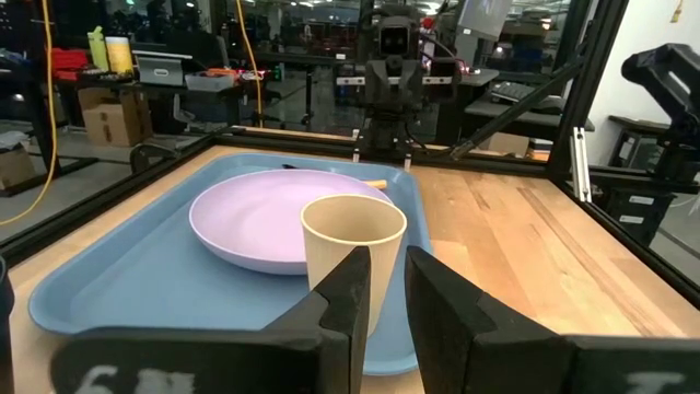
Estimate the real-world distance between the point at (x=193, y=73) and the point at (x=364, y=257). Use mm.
2543 mm.
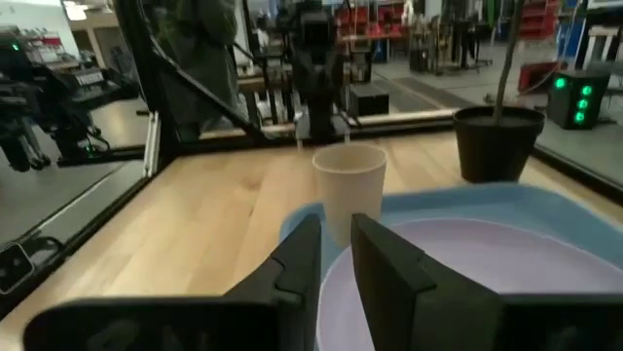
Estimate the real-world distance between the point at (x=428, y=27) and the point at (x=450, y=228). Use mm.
5048 mm.
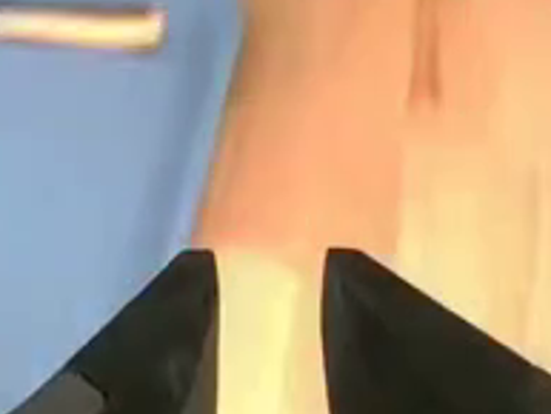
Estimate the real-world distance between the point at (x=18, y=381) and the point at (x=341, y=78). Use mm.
281 mm.
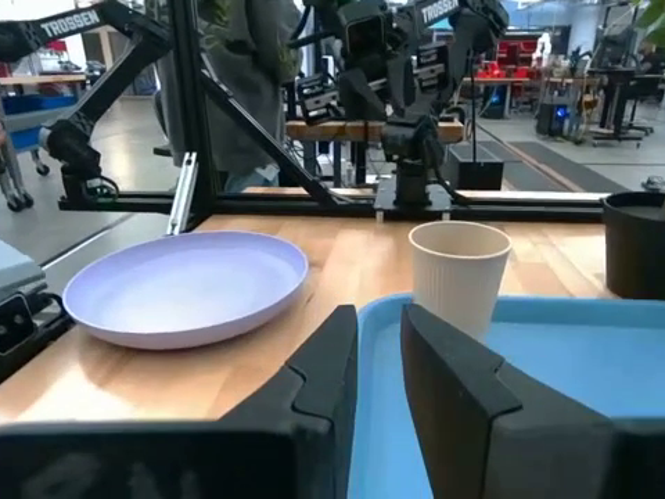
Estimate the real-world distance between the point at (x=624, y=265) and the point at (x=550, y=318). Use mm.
117 mm.
